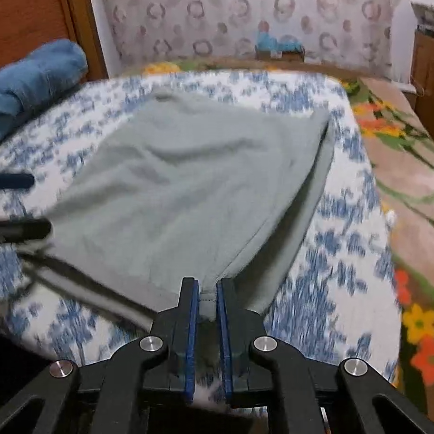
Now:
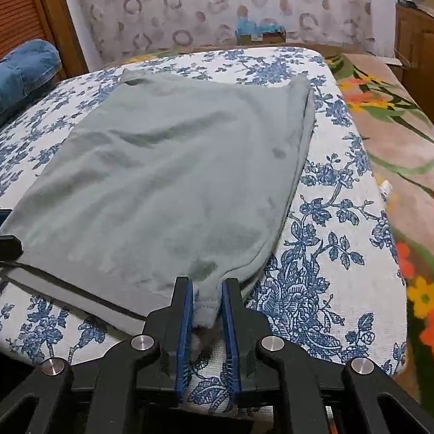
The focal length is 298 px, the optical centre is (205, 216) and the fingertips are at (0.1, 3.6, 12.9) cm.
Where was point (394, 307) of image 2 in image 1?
[389, 331]
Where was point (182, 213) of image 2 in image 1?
[206, 232]
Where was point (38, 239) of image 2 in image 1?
[68, 243]
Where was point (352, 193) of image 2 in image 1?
[361, 227]
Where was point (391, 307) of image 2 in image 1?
[387, 330]
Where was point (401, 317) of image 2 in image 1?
[395, 340]
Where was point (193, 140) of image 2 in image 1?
[218, 162]
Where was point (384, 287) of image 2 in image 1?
[383, 312]
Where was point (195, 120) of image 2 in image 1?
[221, 144]
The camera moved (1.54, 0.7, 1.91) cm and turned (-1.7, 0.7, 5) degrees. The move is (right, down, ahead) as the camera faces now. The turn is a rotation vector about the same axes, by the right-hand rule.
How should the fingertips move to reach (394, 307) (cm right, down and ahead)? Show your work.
Same point in image 1: (389, 331)
Lens distortion: too large to triangulate
Estimated depth ~ 11.9 cm
Right of the camera ~ 9.2 cm
Down from the camera ~ 4.5 cm
From the fingertips = (right, down, depth) - fingertips = (9.2, 4.5, 11.9) - (0.1, 3.6, 12.9) = (9.1, 0.9, -1.0) cm
Between the fingers? no
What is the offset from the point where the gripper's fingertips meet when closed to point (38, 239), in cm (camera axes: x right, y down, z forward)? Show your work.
Same point in image 1: (68, 243)
Lens distortion: too large to triangulate
Estimated depth ~ 17.8 cm
Right of the camera ~ -11.2 cm
Down from the camera ~ 1.6 cm
From the fingertips = (right, down, depth) - fingertips = (-11.2, 1.6, 17.8) - (0.1, 3.6, 12.9) = (-11.3, -2.0, 4.9) cm
Between the fingers? no
